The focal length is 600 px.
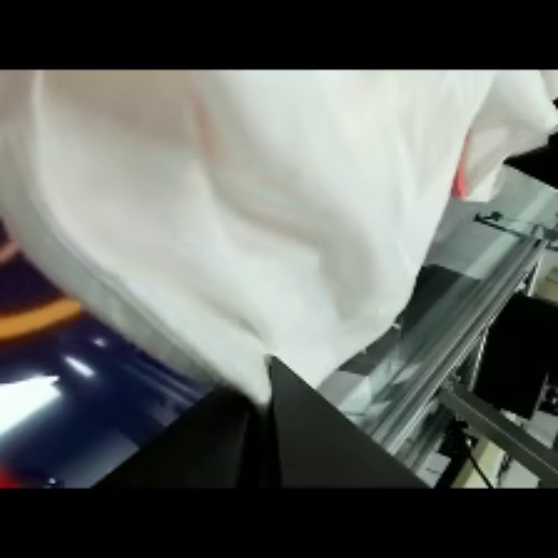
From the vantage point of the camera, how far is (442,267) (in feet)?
1.711

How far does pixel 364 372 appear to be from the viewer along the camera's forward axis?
0.438 meters

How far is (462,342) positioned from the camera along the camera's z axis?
631mm

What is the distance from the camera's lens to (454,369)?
0.611 metres

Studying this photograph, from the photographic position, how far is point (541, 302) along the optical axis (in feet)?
2.300

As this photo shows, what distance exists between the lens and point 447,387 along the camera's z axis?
58.5cm

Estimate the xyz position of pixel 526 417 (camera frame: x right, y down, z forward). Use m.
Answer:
(0.315, 0.152, 0.705)

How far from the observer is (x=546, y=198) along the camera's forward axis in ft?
2.510

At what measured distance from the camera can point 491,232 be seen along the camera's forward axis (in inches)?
24.40

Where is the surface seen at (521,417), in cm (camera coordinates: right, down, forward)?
(31.3, 15.4, 71.3)

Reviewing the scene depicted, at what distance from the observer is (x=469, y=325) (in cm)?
64.7
